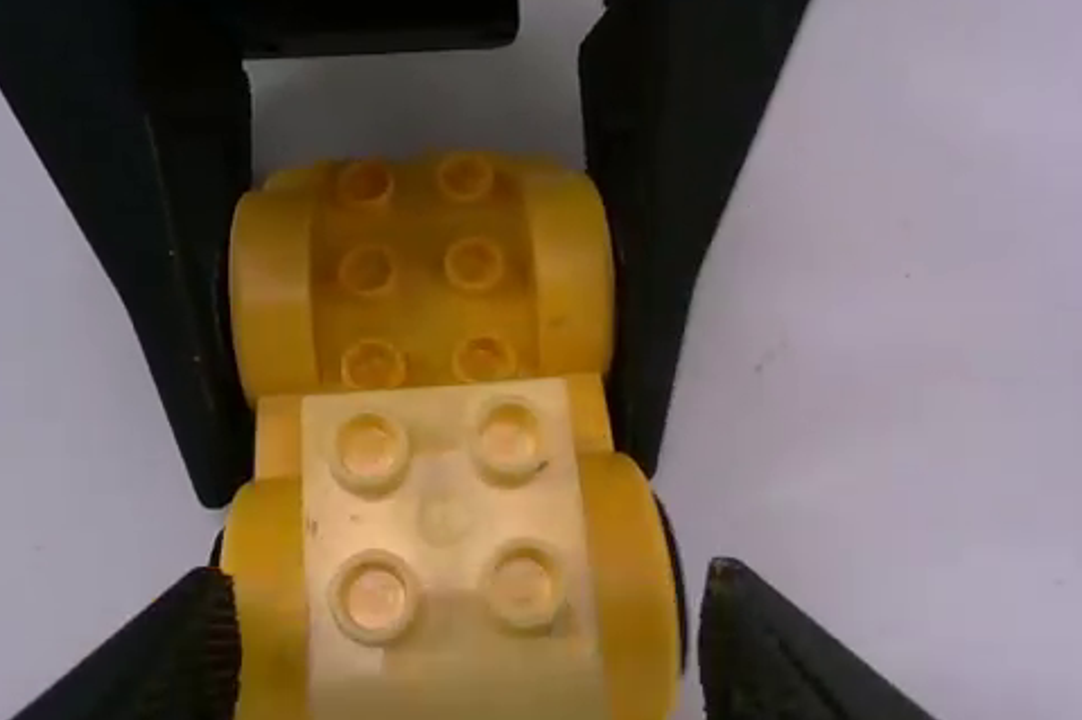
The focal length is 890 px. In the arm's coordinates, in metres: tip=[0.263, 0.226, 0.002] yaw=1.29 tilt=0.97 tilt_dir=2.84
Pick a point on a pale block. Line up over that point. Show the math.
Pale block: pixel (452, 637)
Spot straight below the gripper: (467, 617)
Gap right in the image ≈ -0.001 m
Gap up in the image ≈ -0.002 m
Image right, in the arm's axes = (cos(yaw), sin(yaw)) = (cos(1.29), sin(1.29)) = (0.277, 0.961)
Image up, in the arm's axes = (-sin(yaw), cos(yaw)) = (-0.961, 0.277)
Move = gap right · image right + gap up · image up = -0.001 · (0.277, 0.961) + (-0.002) · (-0.961, 0.277) = (0.002, -0.002) m
Target = tip + move = (0.263, 0.226) + (0.002, -0.002) = (0.265, 0.224) m
Length of the move = √(0.002² + (-0.002)²) = 0.003 m
Lined up already (within 0.02 m)? 0.003 < 0.02, so yes
